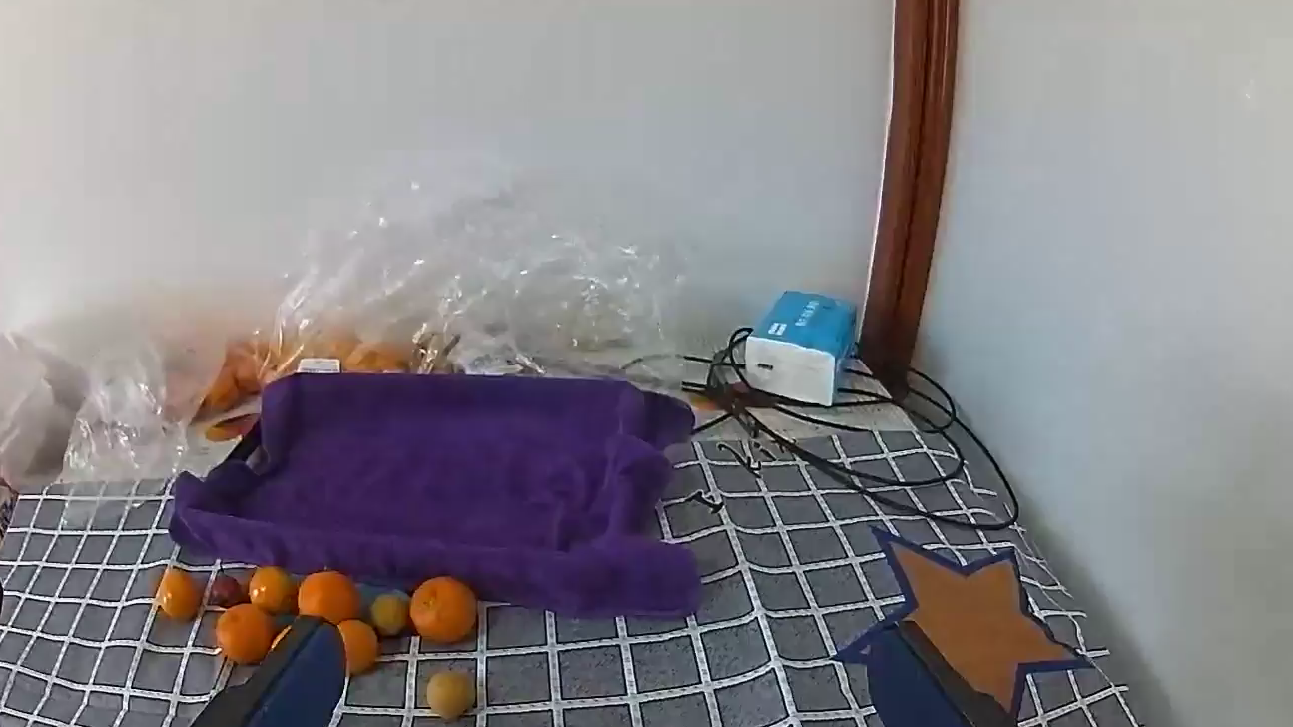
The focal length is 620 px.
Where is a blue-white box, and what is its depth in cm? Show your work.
Location: (797, 350)
Edges: (754, 330), (848, 359)
Span in pixels = √((848 − 754)² + (359 − 330)²) = 98 px
Real span ≈ 9.3 cm
Depth = focal length × real span ÷ span in pixels = 620 × 9.3 ÷ 98 = 58.8 cm
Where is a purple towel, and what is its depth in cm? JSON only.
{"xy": [525, 489], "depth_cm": 45.9}
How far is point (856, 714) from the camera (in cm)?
29.8
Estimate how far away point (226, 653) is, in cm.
31.7
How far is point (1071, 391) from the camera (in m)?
0.413
